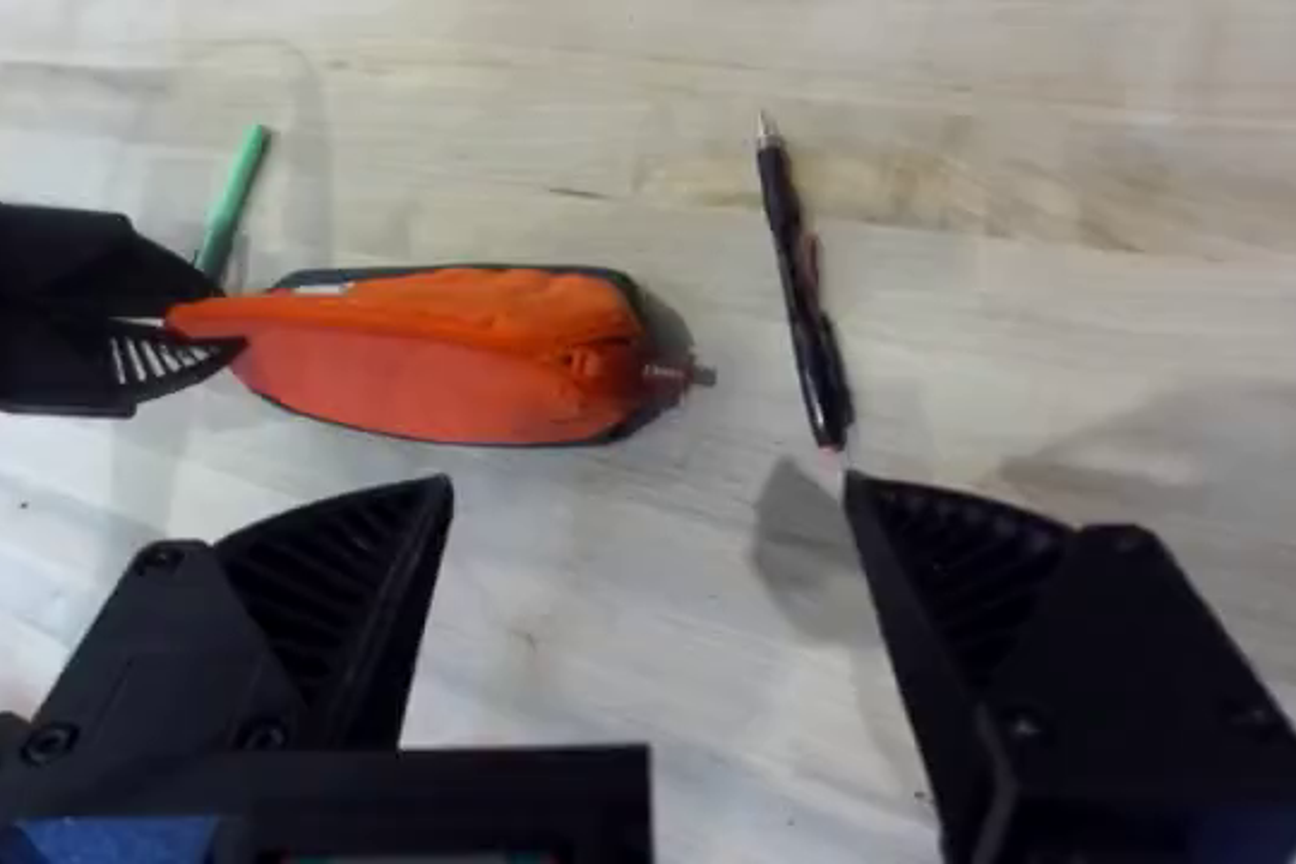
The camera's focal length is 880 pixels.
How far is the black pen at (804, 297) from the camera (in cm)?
37.6
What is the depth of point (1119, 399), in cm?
31.5
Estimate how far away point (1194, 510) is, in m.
0.304
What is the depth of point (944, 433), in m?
0.340
